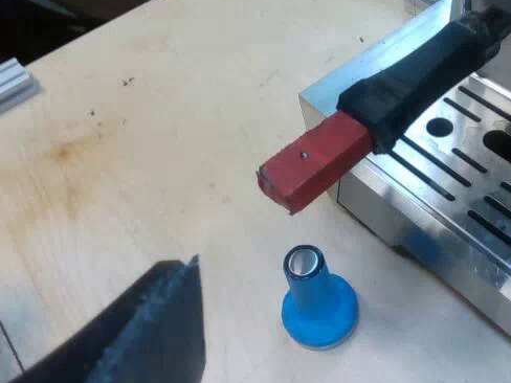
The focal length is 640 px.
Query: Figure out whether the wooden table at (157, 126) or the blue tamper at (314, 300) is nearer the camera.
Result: blue tamper
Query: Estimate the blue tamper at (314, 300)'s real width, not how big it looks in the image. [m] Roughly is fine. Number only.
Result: 0.05
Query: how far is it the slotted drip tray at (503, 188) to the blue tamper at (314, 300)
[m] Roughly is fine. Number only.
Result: 0.14
